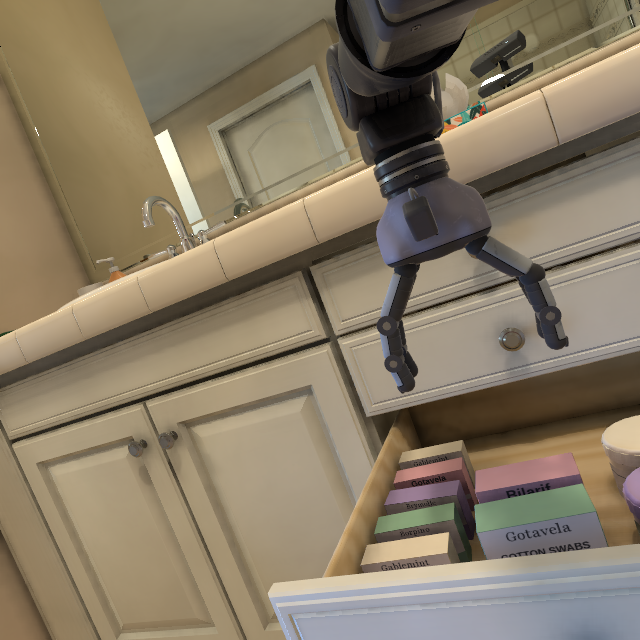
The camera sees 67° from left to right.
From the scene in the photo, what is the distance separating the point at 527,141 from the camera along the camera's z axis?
55.2 cm

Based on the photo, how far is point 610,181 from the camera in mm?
567

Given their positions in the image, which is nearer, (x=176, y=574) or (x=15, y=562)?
(x=176, y=574)

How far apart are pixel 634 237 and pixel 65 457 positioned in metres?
1.055

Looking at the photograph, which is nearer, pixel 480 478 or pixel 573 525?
pixel 573 525

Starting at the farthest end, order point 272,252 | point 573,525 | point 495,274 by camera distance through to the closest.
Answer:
point 272,252 → point 495,274 → point 573,525

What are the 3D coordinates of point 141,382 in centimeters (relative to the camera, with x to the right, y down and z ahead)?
(-32.0, 11.2, 87.0)

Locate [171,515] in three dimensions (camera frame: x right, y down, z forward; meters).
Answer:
(-0.281, 0.369, 0.916)

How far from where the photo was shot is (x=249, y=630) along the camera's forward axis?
3.000 feet

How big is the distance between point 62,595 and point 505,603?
1105 mm

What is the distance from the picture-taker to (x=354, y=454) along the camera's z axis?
0.758 meters

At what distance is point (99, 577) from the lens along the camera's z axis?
3.383 feet

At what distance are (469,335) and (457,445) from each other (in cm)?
15.1

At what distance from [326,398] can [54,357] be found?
22.44 inches

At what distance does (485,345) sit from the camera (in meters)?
0.655

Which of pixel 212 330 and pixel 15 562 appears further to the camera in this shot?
pixel 15 562

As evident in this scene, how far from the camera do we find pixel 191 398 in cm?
83.9

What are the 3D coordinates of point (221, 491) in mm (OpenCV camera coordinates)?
(-176, 307, 867)

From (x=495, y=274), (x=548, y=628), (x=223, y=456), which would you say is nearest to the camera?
(x=548, y=628)

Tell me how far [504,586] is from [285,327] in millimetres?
485

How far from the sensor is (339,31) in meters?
0.305

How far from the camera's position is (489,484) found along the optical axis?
1.640ft

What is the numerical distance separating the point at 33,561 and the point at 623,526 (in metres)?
1.171
